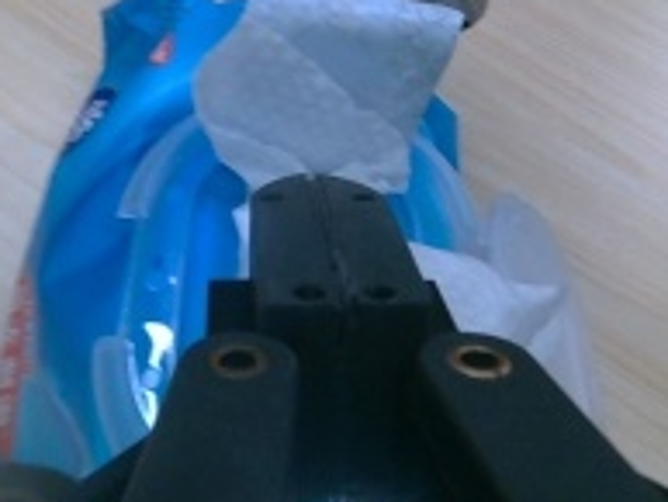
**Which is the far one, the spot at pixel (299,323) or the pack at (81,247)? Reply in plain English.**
The pack at (81,247) is more distant.

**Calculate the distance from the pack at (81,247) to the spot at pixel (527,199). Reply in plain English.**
Estimated: 6.2 in.

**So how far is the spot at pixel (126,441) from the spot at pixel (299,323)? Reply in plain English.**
Close to 2.7 in.

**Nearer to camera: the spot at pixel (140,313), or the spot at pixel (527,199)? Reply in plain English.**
The spot at pixel (140,313), by the look of it.

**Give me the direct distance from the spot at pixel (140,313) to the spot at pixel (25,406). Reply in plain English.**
Best guess: 2.0 in.

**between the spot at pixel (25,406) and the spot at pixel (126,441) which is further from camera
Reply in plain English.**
The spot at pixel (25,406) is the more distant one.

